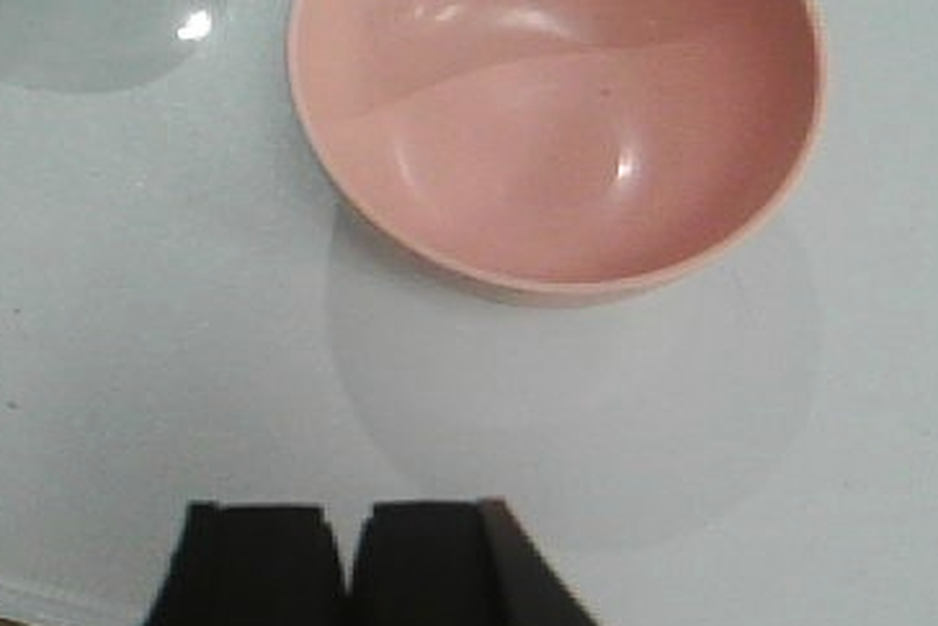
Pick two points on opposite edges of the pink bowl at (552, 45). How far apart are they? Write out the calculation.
Actual size ~ 13.2 cm
Opposite edges: (289, 65), (820, 65)
Apparent size = 820 - 289 = 531 px
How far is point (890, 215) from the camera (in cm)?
36.5
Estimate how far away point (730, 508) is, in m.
0.332
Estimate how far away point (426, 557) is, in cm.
10.3
